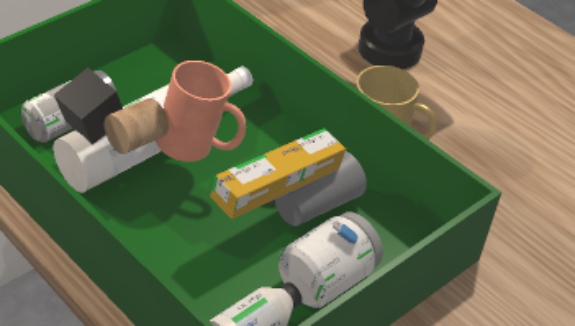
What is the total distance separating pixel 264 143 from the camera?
1.466 m

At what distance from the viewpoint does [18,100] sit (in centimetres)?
147.1

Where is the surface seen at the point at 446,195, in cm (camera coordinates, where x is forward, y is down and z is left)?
(133.4, 4.0, -19.6)

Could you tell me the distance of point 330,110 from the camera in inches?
56.43

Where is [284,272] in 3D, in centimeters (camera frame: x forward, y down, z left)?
(126.1, 13.0, 0.4)

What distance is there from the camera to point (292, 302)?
1222 mm

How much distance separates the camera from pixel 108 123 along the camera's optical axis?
1.297 meters

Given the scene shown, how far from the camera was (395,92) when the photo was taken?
4.909 feet

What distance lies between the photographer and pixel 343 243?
1239mm

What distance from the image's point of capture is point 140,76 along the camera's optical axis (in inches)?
60.86

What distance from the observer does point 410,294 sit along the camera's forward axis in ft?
4.103

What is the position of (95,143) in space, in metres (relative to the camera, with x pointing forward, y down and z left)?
(1.329, -0.025, 0.242)
